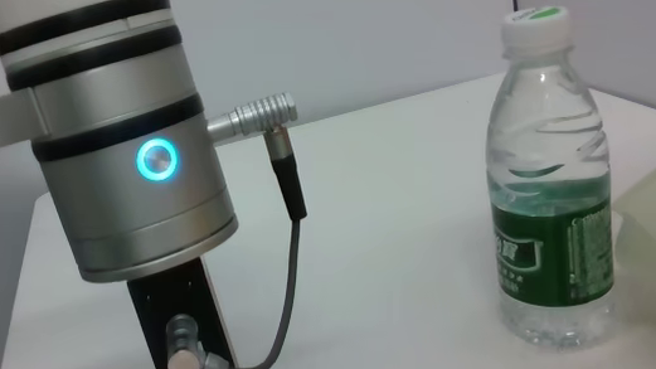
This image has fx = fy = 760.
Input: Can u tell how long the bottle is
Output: 178 millimetres
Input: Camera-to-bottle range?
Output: 374 millimetres
